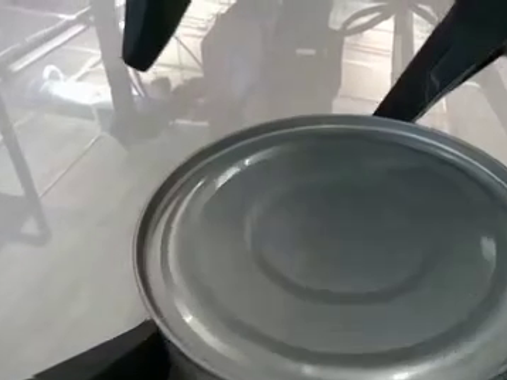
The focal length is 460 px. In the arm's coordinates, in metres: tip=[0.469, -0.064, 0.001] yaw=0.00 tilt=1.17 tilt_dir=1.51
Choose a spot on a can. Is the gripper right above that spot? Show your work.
Can: at (349, 271)
Going straight down, the gripper lands at: (341, 340)
Error right in the picture ≈ -0.004 m
Error up in the picture ≈ -0.004 m
Picture right, in the arm's axes = (cos(yaw), sin(yaw)) = (cos(0.00), sin(0.00)) = (1.000, 0.000)
Picture up, in the arm's axes = (-sin(yaw), cos(yaw)) = (0.000, 1.000)
Move = error right * picture right + error up * picture up = -0.004 * (1.000, 0.000) + (-0.004) * (0.000, 1.000) = (-0.004, -0.004) m
New position = tip + move = (0.469, -0.064) + (-0.004, -0.004) = (0.465, -0.068) m
Distance to move = sqrt((-0.004)^2 + (-0.004)^2) = 0.006 m
Lined up (within 0.02 m)? 0.006 < 0.02, so yes
